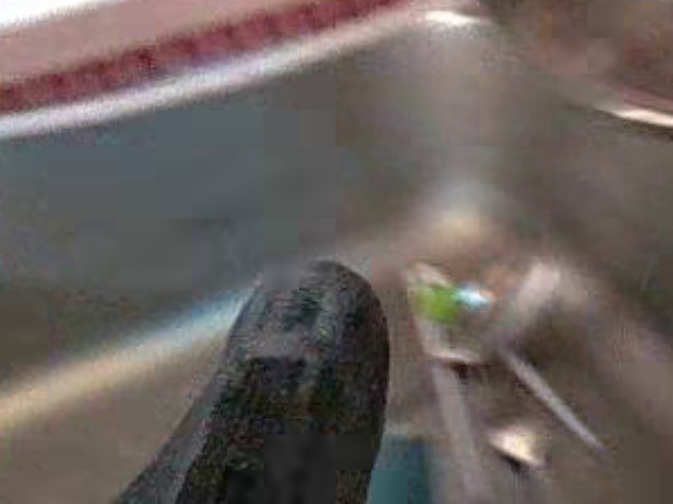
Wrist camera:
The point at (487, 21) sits 9.3 in from the camera.
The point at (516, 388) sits 17.1 in from the camera.
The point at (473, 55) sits 17.1 in from the camera.
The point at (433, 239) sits 19.6 in from the camera.
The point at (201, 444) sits 2.8 in from the camera.
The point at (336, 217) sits 19.1 in from the camera.
